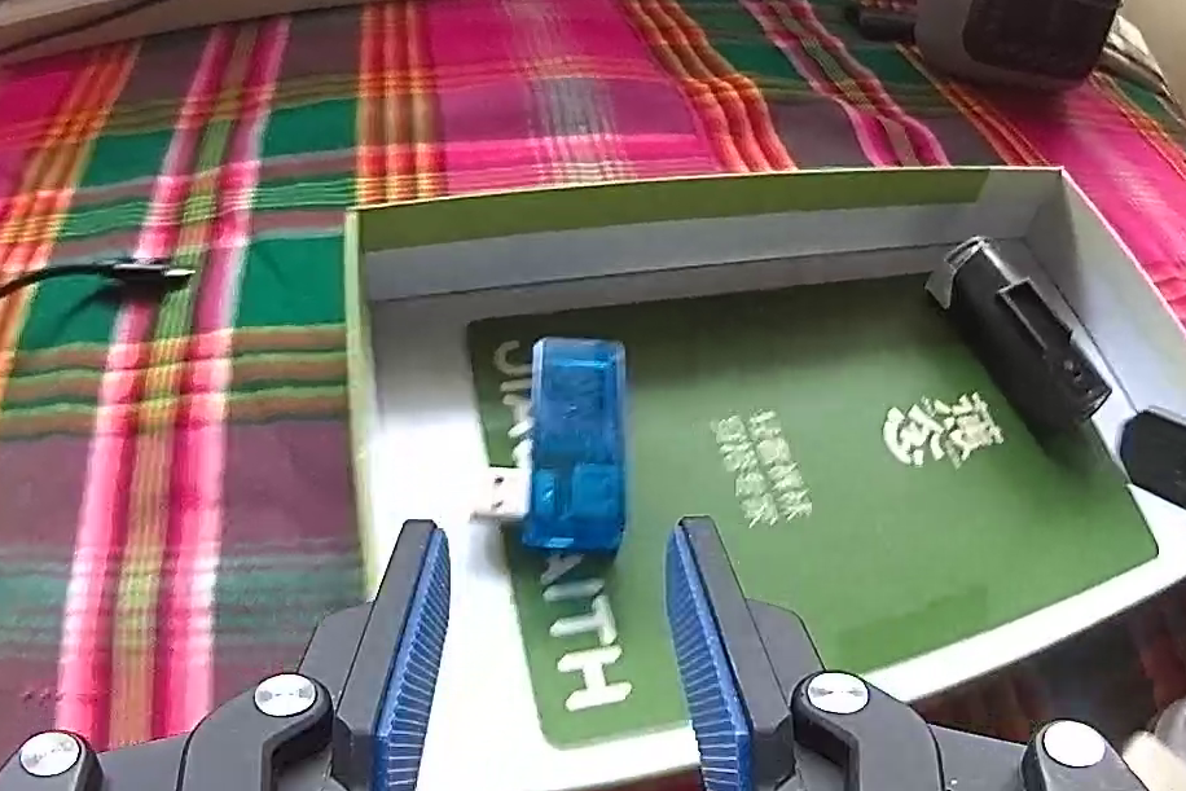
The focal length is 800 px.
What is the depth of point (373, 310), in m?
0.22
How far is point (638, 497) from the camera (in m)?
0.19
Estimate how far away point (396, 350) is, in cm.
21.4
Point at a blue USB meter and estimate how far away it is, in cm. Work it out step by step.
Pixel: (578, 376)
Edges: (530, 442), (626, 448)
Apparent span = √((626 - 530)² + (448 - 442)²) = 96 px
True span ≈ 2.2 cm
Distance = focal length · true span / apparent span = 800 · 2.2 / 96 = 18.3 cm
